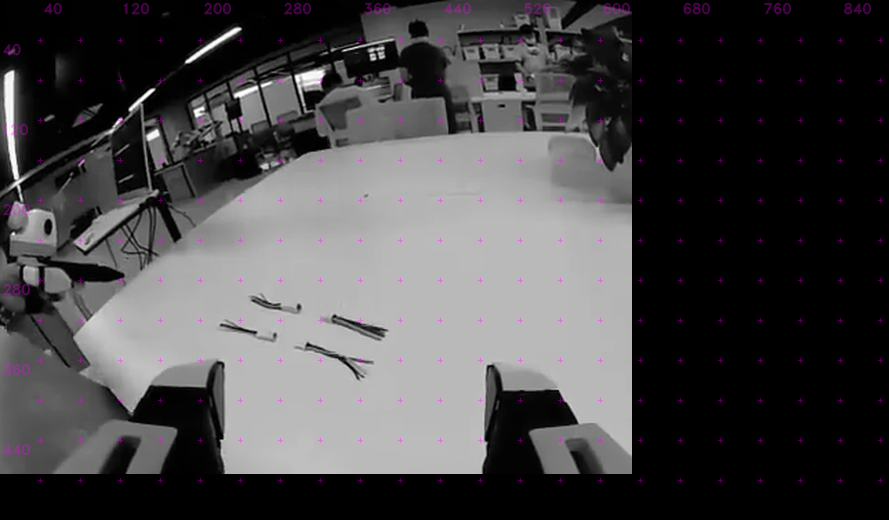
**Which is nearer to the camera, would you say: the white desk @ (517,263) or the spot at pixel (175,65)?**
The white desk @ (517,263)

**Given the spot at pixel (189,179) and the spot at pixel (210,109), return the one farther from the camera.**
The spot at pixel (210,109)

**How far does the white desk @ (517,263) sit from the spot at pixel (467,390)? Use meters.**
0.20 m

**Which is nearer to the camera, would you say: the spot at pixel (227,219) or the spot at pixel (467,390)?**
The spot at pixel (467,390)

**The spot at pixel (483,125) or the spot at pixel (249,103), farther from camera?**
The spot at pixel (249,103)

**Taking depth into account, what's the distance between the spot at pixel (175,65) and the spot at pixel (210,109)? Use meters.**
1.39 m

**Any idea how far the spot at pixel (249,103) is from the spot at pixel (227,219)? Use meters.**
5.32 m

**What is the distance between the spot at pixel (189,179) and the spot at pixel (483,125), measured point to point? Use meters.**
4.27 m

